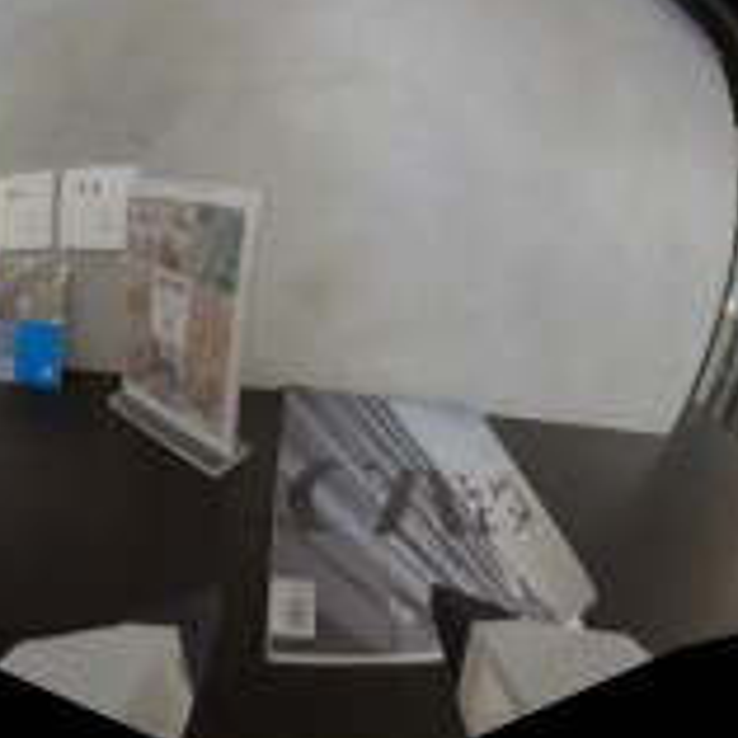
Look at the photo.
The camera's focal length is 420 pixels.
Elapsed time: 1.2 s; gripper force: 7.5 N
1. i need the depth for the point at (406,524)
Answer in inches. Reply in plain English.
I'd estimate 11.8 in.
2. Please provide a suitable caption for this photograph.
A publication and an acrylic sign stand rest on a dark tabletop against a grey wall.
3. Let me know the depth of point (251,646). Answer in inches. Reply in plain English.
That's 7.3 in.
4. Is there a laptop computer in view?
No, there is no laptop computer in view.
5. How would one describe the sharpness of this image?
Soft and somewhat blurry
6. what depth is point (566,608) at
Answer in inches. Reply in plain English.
Estimated at 9.6 in.
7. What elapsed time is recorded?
1.2 s
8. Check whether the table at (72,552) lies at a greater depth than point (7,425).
no
